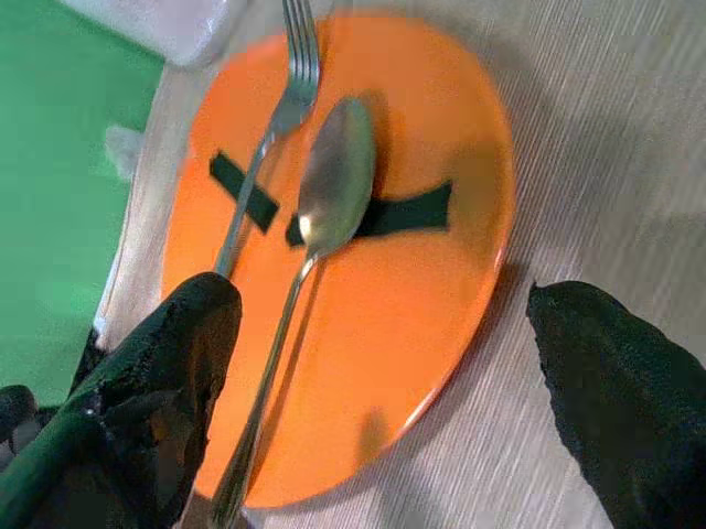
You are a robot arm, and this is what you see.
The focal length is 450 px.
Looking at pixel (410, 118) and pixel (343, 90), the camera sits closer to pixel (410, 118).
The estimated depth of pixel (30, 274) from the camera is 400 millimeters.
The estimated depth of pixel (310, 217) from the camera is 187 millimeters.
